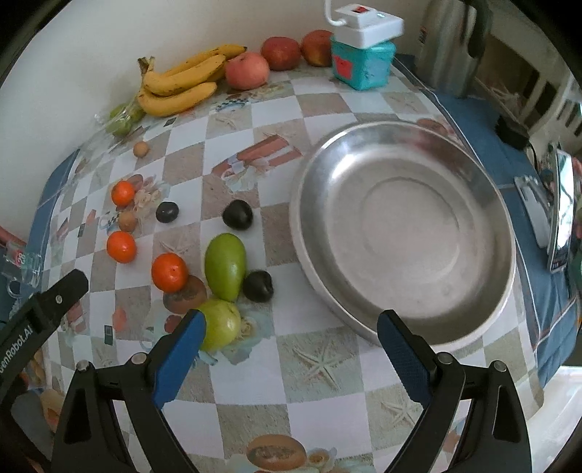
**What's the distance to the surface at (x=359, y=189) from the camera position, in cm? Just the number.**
21.2

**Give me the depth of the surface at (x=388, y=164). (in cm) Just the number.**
21.7

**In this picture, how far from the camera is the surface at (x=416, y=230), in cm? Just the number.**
19.3

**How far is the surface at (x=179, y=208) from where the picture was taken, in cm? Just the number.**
23.4

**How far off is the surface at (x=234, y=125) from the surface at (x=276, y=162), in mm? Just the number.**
99

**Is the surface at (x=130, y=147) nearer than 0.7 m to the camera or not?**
yep

